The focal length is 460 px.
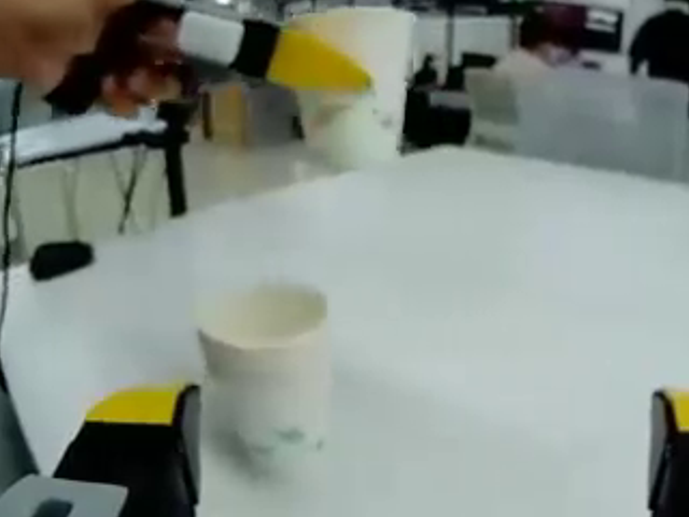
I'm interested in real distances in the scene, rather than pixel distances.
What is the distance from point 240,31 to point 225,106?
5.582m

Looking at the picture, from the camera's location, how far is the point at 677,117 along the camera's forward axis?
2.812ft

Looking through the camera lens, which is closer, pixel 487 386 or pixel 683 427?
pixel 683 427

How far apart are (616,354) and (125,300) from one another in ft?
1.611

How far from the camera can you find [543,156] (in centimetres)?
110.7

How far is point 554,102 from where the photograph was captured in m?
1.053

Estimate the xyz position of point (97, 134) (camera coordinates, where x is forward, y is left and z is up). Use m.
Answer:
(0.615, 0.388, 0.173)

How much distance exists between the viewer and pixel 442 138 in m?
4.569

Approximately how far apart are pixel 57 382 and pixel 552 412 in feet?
1.295

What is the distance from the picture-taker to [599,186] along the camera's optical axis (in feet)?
2.853

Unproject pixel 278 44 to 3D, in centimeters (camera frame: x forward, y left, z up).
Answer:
(20.2, 3.5, 10.1)

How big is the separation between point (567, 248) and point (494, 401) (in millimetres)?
342

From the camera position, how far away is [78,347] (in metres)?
0.375

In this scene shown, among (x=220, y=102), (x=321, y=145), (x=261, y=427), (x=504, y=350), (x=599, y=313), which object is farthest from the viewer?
(x=220, y=102)

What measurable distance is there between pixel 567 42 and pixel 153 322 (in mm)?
3015

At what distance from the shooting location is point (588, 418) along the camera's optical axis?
0.282 meters

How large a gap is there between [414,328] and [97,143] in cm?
50.4

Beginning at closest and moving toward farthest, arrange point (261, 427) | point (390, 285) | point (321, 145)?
1. point (261, 427)
2. point (321, 145)
3. point (390, 285)

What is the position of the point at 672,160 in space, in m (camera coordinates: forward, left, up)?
(0.889, -0.797, 0.220)

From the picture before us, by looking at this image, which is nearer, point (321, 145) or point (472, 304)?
point (321, 145)

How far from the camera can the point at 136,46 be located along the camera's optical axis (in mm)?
208

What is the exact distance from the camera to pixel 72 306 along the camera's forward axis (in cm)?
44.2
